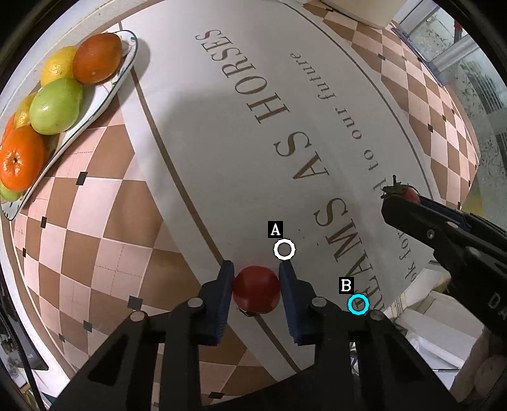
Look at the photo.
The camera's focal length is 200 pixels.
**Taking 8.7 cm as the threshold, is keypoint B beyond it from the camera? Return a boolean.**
True

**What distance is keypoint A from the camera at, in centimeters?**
13.6 cm.

